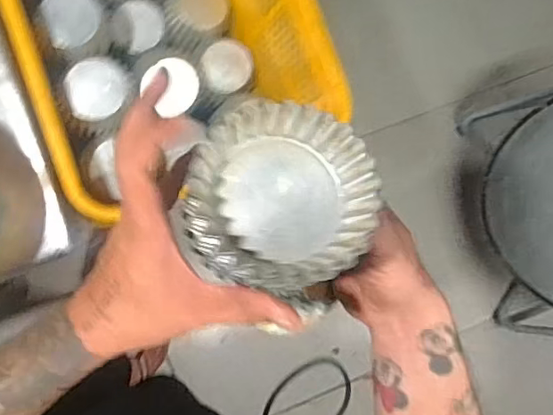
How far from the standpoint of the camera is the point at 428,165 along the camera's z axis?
165.7 cm

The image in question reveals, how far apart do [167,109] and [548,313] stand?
1.203 m

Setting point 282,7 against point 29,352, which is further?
point 282,7

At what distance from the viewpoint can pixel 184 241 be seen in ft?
1.035

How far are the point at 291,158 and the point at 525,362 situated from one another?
150.6cm

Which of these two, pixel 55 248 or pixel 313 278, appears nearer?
pixel 313 278

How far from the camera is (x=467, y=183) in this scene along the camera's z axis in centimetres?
164.0

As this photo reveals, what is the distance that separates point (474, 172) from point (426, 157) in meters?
0.121

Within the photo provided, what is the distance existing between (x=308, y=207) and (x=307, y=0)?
430mm

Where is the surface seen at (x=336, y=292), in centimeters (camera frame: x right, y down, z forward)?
(4.1, 6.7, 46.2)

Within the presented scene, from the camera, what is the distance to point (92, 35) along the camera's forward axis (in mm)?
655

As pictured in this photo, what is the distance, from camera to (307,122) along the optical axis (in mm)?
331

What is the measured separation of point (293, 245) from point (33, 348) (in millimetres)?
175

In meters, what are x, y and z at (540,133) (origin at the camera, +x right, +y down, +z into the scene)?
(0.577, -0.176, 1.439)

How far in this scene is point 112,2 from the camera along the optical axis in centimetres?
78.2

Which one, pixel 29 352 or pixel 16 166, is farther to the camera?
pixel 16 166

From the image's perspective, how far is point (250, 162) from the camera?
0.333 m

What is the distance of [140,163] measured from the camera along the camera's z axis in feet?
0.997

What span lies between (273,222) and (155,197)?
0.072 metres

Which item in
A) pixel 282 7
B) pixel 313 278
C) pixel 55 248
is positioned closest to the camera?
pixel 313 278

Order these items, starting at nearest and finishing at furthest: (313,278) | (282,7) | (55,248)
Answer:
(313,278) → (55,248) → (282,7)

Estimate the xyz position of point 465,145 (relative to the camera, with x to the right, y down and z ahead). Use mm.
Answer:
(477, -170, 1626)

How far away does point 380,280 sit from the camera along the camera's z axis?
401 mm
